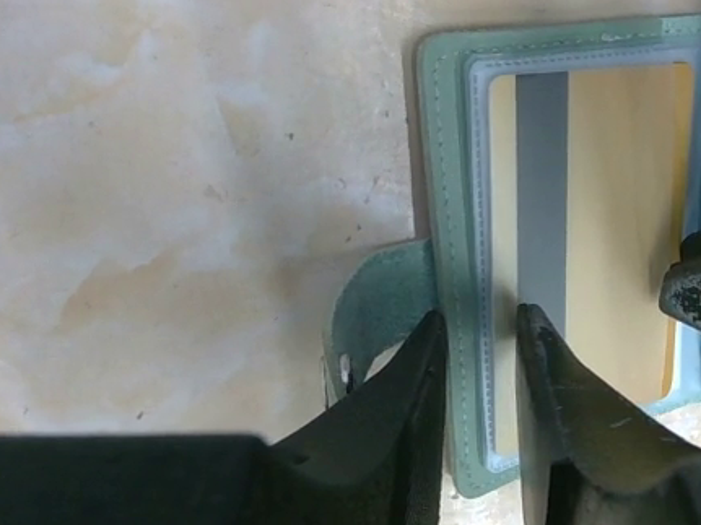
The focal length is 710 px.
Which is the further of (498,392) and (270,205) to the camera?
(498,392)

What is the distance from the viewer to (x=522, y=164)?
0.457 ft

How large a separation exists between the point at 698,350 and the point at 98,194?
143 mm

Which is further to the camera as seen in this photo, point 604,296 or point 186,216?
point 604,296

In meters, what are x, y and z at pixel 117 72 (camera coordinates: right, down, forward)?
(-0.037, -0.031, 0.121)

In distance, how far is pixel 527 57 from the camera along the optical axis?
0.438 feet

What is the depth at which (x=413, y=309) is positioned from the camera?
146mm

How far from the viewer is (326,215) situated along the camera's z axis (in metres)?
0.139

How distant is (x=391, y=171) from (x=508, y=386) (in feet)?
0.187

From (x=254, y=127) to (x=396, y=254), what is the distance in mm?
37

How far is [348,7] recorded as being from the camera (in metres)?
0.128

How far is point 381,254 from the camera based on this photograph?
0.143 m

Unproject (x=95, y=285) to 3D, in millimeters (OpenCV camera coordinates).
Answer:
(-43, 4, 131)

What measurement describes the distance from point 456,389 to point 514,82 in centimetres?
6.7

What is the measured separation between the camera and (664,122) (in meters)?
0.146

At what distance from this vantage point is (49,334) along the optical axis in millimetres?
132

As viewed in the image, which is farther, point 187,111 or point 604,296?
point 604,296

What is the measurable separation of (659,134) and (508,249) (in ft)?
0.143

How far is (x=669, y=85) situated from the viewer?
143 millimetres

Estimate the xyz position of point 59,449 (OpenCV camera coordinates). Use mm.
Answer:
(-14, 9, 38)

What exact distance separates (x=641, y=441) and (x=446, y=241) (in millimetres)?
72
